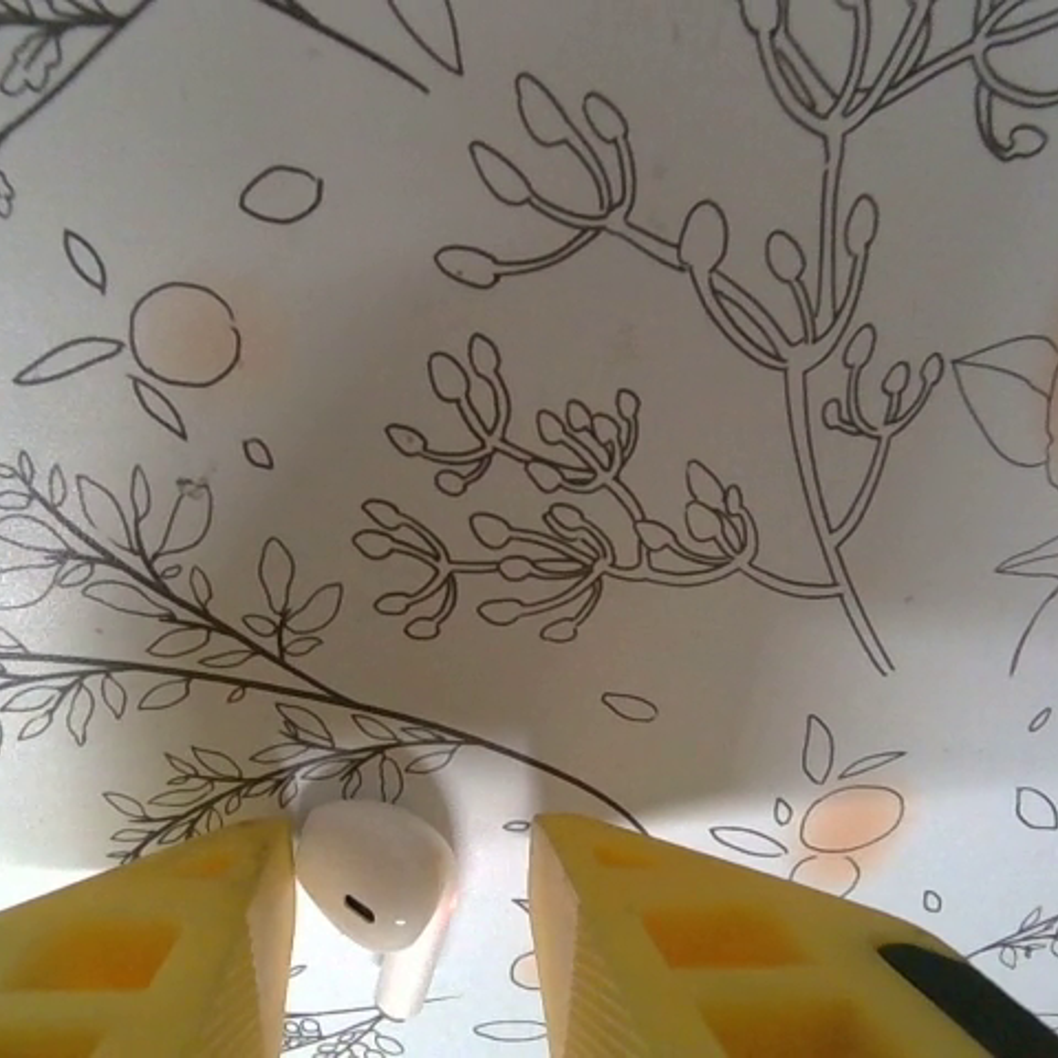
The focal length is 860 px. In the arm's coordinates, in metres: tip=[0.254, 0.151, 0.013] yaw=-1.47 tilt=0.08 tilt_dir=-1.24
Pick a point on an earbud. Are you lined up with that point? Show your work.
Earbud: at (375, 869)
Going straight down, the gripper lands at: (412, 844)
Gap right in the picture ≈ -0.004 m
Gap up in the picture ≈ -0.003 m
Picture right, in the arm's axes = (cos(yaw), sin(yaw)) = (cos(-1.47), sin(-1.47)) = (0.101, -0.995)
Picture up, in the arm's axes = (-sin(yaw), cos(yaw)) = (0.995, 0.101)
Move = gap right × picture right + gap up × picture up = -0.004 × (0.101, -0.995) + (-0.003) × (0.995, 0.101) = (-0.003, 0.004) m
Target = tip + move = (0.254, 0.151) + (-0.003, 0.004) = (0.251, 0.155) m
Distance to move = √((-0.003)² + 0.004²) = 0.005 m
Lined up (within 0.02 m)? 0.005 < 0.02, so yes
